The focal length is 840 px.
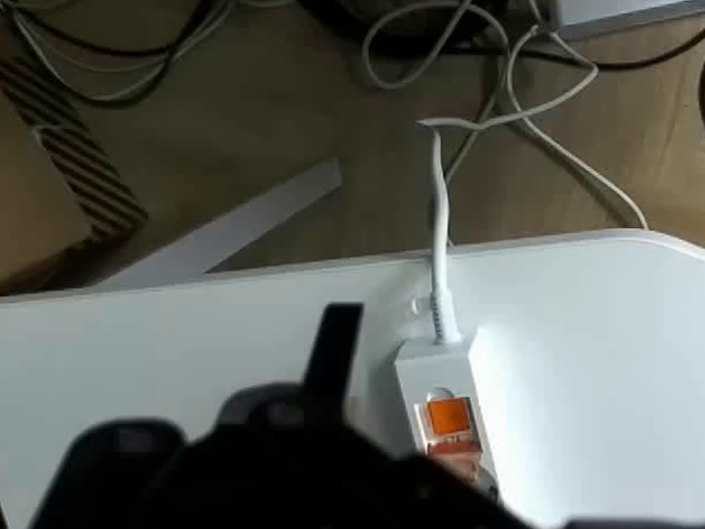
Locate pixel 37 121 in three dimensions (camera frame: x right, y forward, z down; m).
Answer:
(-0.456, 1.283, -0.210)

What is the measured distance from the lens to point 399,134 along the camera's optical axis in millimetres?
1218

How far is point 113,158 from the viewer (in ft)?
4.504

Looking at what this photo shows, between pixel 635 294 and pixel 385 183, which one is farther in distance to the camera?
pixel 385 183

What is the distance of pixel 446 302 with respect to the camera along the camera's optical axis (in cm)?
47.5

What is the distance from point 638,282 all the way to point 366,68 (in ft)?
2.619

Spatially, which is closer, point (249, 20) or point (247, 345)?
point (247, 345)

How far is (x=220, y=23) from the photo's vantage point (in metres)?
1.256

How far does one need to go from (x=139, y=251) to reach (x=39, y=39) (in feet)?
1.180

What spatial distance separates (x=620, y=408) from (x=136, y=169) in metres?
1.034

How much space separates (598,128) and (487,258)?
2.342 feet

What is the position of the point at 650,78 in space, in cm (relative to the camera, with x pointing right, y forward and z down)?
(39.6, 108.8, -24.7)

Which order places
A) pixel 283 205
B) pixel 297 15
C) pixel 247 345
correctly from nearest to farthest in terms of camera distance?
1. pixel 247 345
2. pixel 283 205
3. pixel 297 15

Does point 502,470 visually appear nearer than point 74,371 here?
Yes

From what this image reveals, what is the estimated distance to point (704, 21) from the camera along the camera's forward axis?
1047 millimetres

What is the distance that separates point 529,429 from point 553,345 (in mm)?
58

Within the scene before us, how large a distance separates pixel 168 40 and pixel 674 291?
1016 millimetres

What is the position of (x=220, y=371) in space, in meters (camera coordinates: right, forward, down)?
(-0.084, 0.557, 0.069)

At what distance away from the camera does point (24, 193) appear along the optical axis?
1.126 metres

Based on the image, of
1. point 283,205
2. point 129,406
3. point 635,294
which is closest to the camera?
point 635,294

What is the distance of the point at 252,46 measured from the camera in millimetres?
1254

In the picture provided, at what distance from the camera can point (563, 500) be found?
1.694 feet

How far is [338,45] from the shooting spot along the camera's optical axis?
121.2cm
